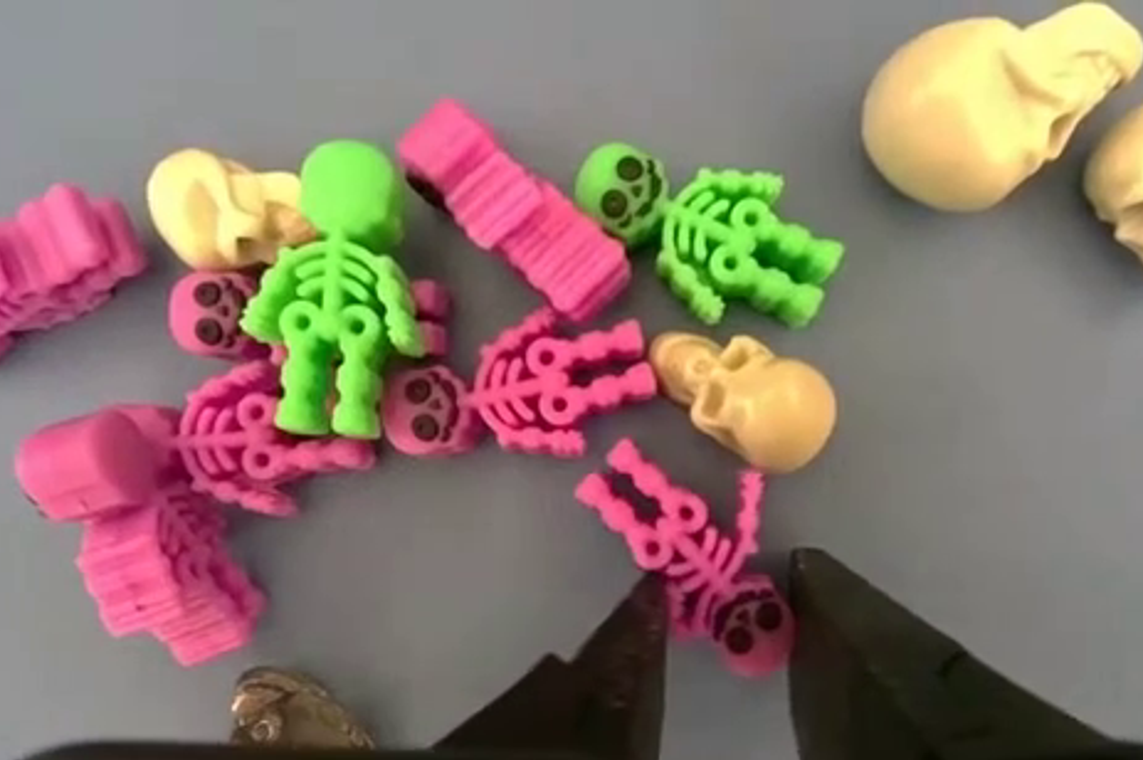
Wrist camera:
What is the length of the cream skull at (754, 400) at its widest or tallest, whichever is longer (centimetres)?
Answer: 2.5cm
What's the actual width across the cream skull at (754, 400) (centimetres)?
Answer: 1.3cm
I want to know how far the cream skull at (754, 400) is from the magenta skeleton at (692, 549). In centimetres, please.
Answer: 2.0cm
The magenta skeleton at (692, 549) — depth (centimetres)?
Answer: 10.0cm
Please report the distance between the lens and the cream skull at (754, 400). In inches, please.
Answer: 3.8in
